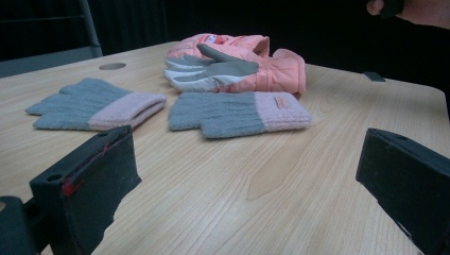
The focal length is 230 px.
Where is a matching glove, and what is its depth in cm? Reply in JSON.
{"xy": [235, 71], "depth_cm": 32.0}
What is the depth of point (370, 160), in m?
0.084
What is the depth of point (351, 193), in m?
0.174
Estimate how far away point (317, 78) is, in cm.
39.8
